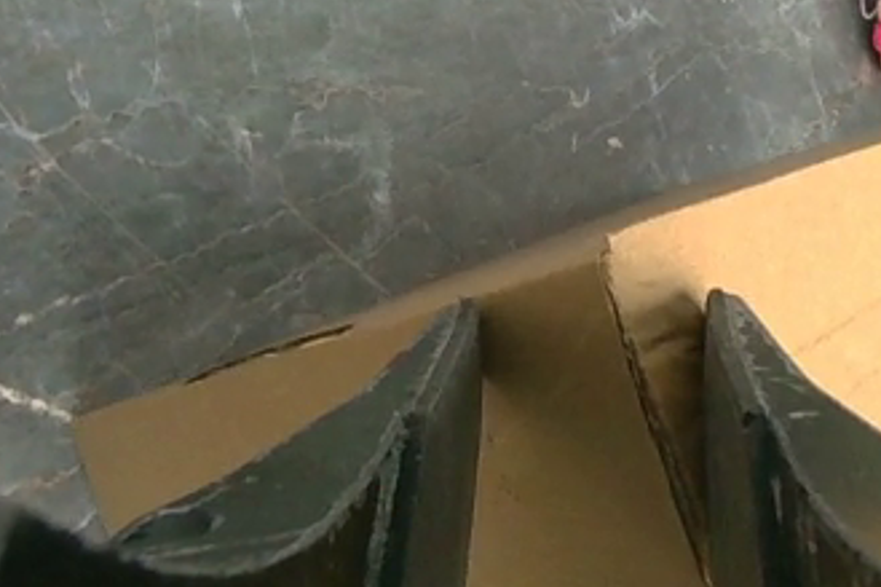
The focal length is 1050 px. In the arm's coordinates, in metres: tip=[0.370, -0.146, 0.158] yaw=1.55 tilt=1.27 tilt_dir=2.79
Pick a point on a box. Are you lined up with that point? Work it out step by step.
Box: pixel (879, 239)
Going straight down, the gripper lands at: (587, 320)
Error right in the picture ≈ 0.064 m
Error up in the picture ≈ 0.019 m
Picture right, in the arm's axes = (cos(yaw), sin(yaw)) = (cos(1.55), sin(1.55)) = (0.021, 1.000)
Picture up, in the arm's axes = (-sin(yaw), cos(yaw)) = (-1.000, 0.021)
Move = error right × picture right + error up × picture up = 0.064 × (0.021, 1.000) + 0.019 × (-1.000, 0.021) = (-0.018, 0.064) m
Goal = tip + move = (0.370, -0.146) + (-0.018, 0.064) = (0.352, -0.082) m
Distance to move = √((-0.018)² + 0.064²) = 0.066 m
Lined up (within 0.02 m)? 0.066 ≥ 0.02, so no
